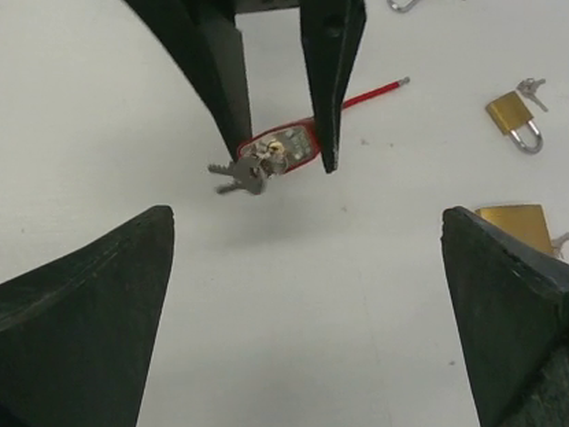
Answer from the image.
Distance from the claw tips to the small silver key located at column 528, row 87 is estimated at four hundred twenty-six millimetres.
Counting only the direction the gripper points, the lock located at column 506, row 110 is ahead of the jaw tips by two hundred fifty-five millimetres.
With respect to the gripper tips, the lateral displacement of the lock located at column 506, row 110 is one hundred seventy-five millimetres right.
